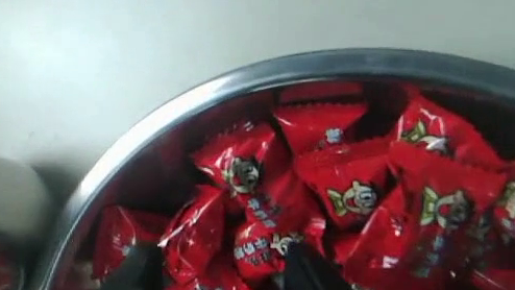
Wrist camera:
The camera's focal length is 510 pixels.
The approach depth from the fingertips to the steel bowl located at (143,172) is about 2.3 inches.
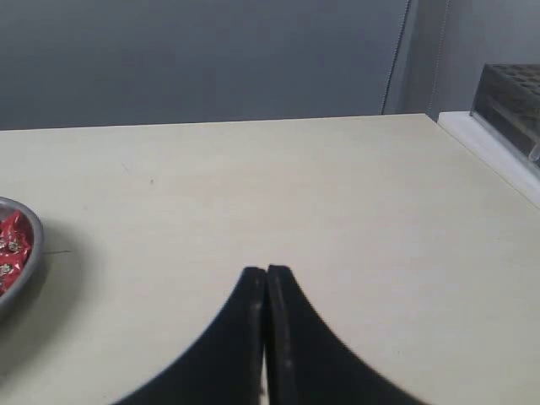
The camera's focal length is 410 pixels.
The approach depth from the fingertips to the steel bowl located at (23,278) is about 7.3 inches.
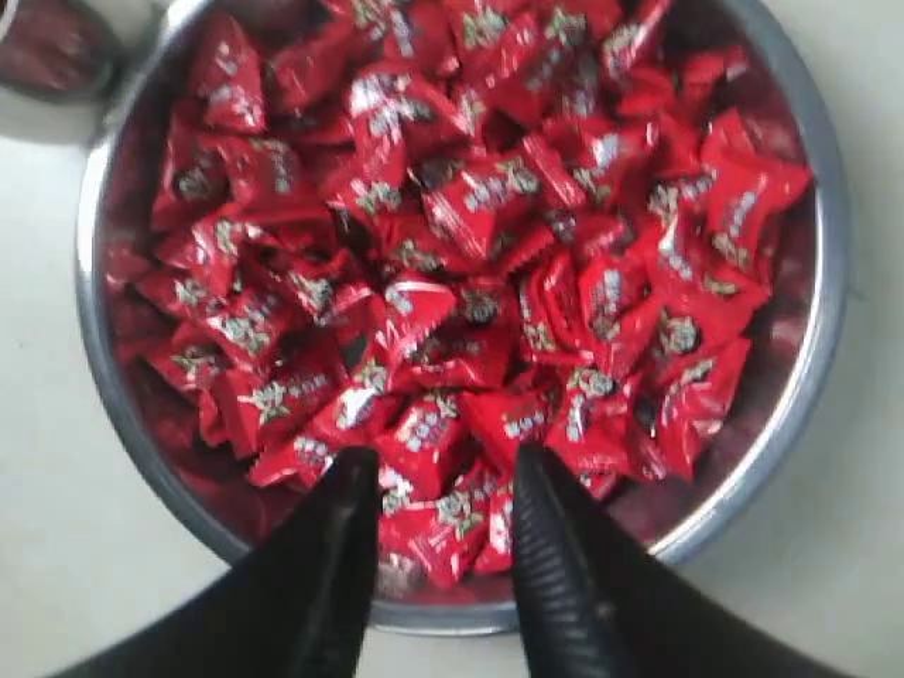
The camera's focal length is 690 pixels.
The approach depth from the fingertips to the steel bowl located at (675,516) is about 2.4 inches.
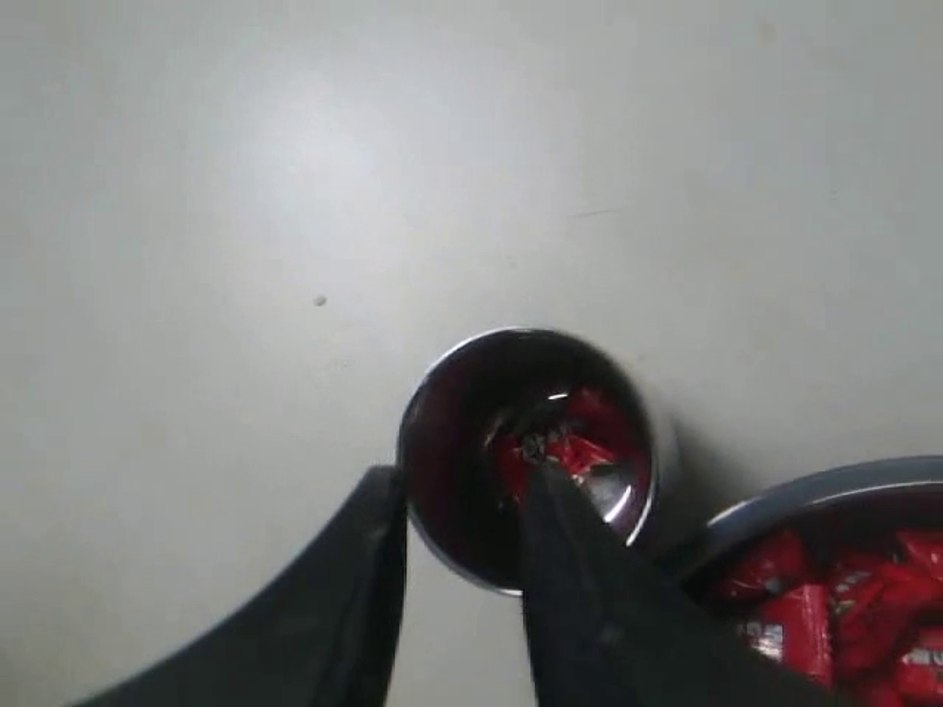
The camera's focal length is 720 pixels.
The approach depth from the fingertips to the bowl located at (498,367) is about 3.5 inches.
